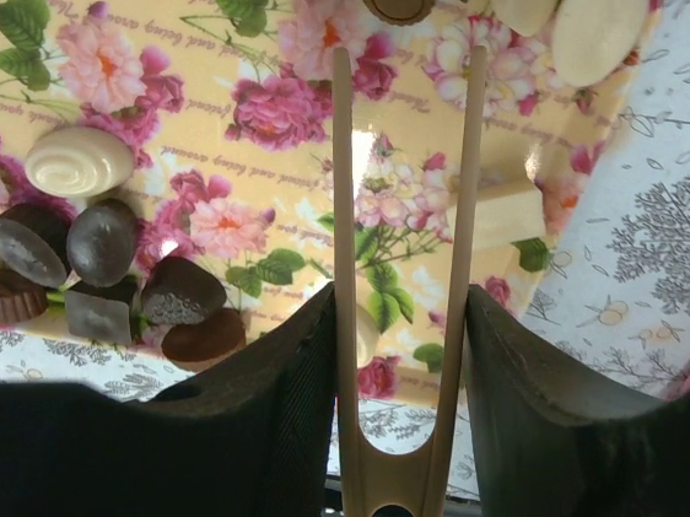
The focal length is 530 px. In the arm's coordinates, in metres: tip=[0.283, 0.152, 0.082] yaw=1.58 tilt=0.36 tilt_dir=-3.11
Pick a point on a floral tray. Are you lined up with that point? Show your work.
Floral tray: at (42, 38)
Spot straight below the gripper: (407, 184)
Offset right in the picture ≈ -0.126 m
Offset up in the picture ≈ 0.058 m
Picture right, in the arm's axes = (cos(yaw), sin(yaw)) = (cos(1.58), sin(1.58)) = (-0.009, 1.000)
Picture up, in the arm's axes = (-sin(yaw), cos(yaw)) = (-1.000, -0.009)
Move = offset right × picture right + offset up × picture up = -0.126 × (-0.009, 1.000) + 0.058 × (-1.000, -0.009) = (-0.057, -0.127) m
Target = tip + move = (0.283, 0.152) + (-0.057, -0.127) = (0.226, 0.025) m
Distance to move = √((-0.057)² + (-0.127)²) = 0.139 m
Lined up (within 0.02 m)? 0.139 ≥ 0.02, so no
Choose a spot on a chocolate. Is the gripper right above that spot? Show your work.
Chocolate: at (27, 233)
Spot straight below the gripper: (407, 184)
Offset right in the picture ≈ -0.147 m
Offset up in the picture ≈ -0.011 m
Picture right, in the arm's axes = (cos(yaw), sin(yaw)) = (cos(1.58), sin(1.58)) = (-0.009, 1.000)
Picture up, in the arm's axes = (-sin(yaw), cos(yaw)) = (-1.000, -0.009)
Move = offset right × picture right + offset up × picture up = -0.147 × (-0.009, 1.000) + (-0.011) × (-1.000, -0.009) = (0.012, -0.147) m
Target = tip + move = (0.283, 0.152) + (0.012, -0.147) = (0.295, 0.005) m
Distance to move = √(0.012² + (-0.147)²) = 0.147 m
Lined up (within 0.02 m)? 0.147 ≥ 0.02, so no
